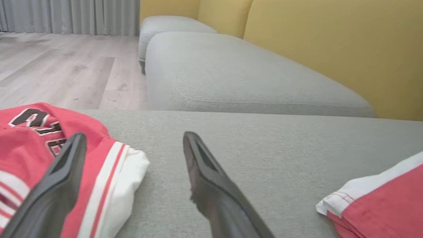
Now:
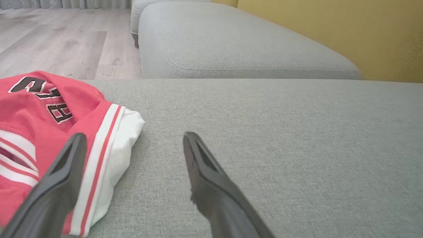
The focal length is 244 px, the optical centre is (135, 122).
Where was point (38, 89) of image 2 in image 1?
[39, 123]
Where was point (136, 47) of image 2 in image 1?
[143, 73]
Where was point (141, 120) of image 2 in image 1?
[146, 161]
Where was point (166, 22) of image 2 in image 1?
[173, 52]
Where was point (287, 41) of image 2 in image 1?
[295, 75]
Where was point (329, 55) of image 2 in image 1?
[339, 90]
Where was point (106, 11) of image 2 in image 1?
[115, 38]
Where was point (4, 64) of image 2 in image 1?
[12, 86]
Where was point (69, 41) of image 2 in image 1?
[77, 65]
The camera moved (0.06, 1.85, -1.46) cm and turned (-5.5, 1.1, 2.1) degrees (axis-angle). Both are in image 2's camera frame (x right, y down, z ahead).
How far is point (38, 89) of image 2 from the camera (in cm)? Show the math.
Same point in image 1: (39, 123)
Lens distortion: small
With the camera's turn undone = (39, 123) rotated by (5.5, -1.1, -2.1) degrees = (33, 103)
Disparity in y = 103 - 89 = 14 px
Pixels from centre = 103 - 122 = -19 px
Depth = (focal length * move down - pixels from centre * move ahead) / disparity = (244 * 1.85 - (-19) * (-1.46)) / 14 = (451.4 - 27.74) / 14 = 423.66 / 14 = 30.3 cm
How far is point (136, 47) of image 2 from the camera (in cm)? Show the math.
Same point in image 1: (143, 73)
Lens distortion: small
With the camera's turn undone = (143, 73) rotated by (5.5, -1.1, -2.1) degrees = (136, 48)
Disparity in y = 48 - 47 = 1 px, too small to triangulate
Depth by eye ~ 189.3 cm
